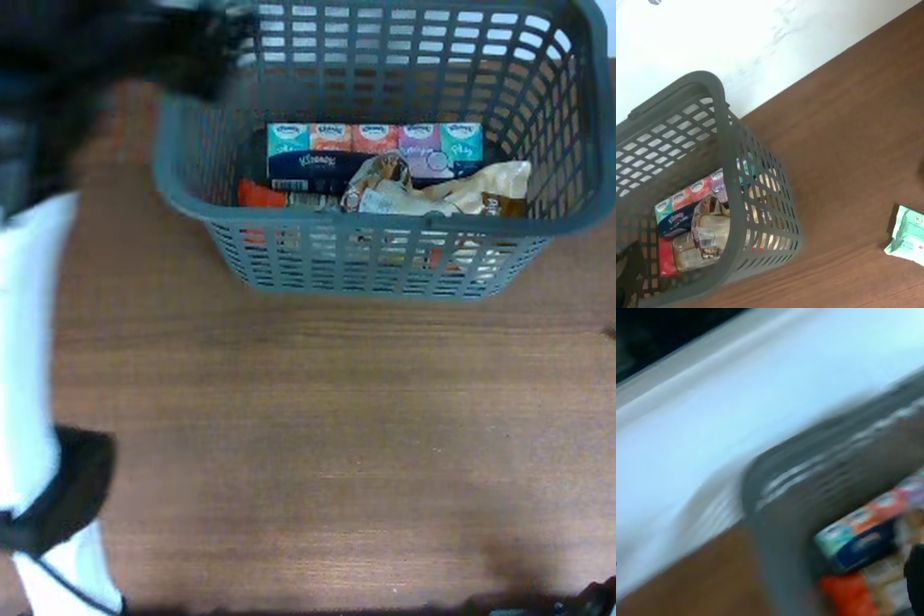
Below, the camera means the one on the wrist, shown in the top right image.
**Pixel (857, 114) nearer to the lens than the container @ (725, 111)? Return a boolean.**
false

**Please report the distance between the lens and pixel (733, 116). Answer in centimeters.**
approximately 41.3 cm

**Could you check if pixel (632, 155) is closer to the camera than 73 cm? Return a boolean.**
true

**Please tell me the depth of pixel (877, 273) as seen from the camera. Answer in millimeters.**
approximately 452 mm

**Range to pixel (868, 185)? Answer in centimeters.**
approximately 50.7 cm

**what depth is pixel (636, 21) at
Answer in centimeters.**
approximately 46.7 cm

